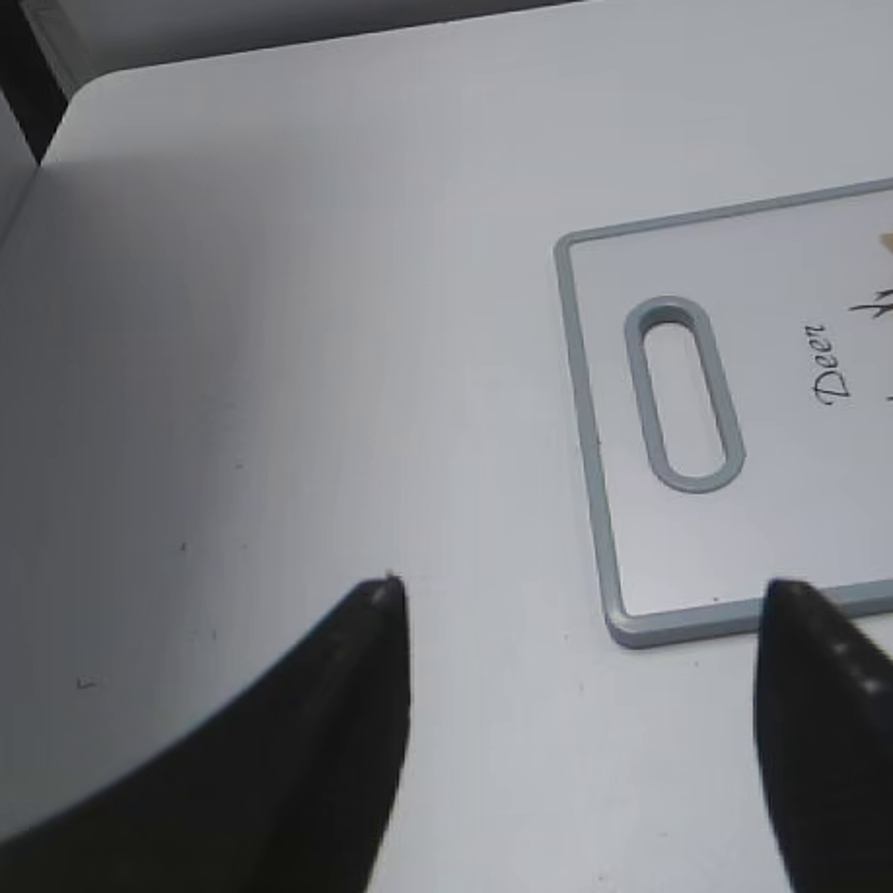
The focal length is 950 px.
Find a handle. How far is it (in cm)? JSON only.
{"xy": [660, 310], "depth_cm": 44.8}
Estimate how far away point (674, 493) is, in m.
0.384
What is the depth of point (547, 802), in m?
0.319
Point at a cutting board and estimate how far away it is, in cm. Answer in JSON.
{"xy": [777, 430], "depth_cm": 39.8}
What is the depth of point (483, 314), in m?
0.463
